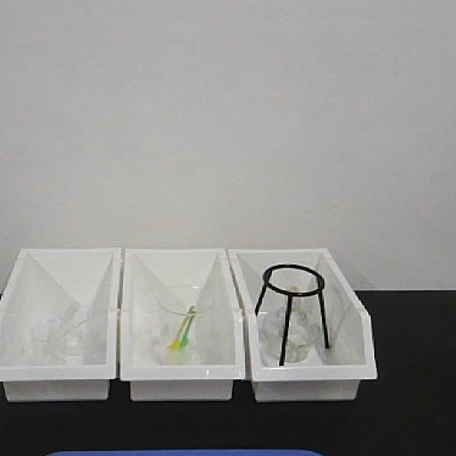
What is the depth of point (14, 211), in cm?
95.2
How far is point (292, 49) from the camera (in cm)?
86.0
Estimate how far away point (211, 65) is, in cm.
86.7
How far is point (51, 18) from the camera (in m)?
0.840
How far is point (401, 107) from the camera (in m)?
0.906
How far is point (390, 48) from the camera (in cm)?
87.0
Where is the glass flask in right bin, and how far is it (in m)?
(302, 343), 0.850 m
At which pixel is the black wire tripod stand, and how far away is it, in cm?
(281, 266), 91.5 cm
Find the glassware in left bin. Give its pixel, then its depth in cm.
(53, 340), 87.6 cm
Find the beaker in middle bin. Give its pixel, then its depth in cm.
(178, 316), 93.7 cm
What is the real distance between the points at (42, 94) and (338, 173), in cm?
46.8
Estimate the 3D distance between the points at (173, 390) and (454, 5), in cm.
65.6
